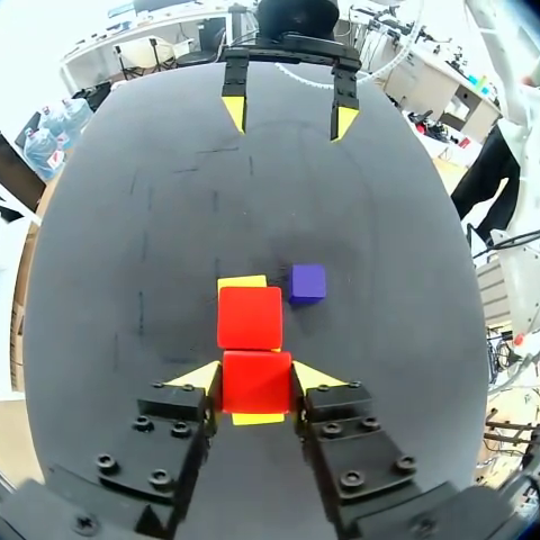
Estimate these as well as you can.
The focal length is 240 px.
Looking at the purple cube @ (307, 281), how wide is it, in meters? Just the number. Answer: 0.032
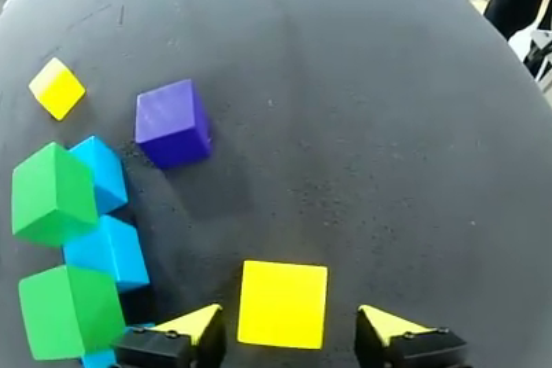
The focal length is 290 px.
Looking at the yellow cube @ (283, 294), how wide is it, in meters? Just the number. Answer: 0.031
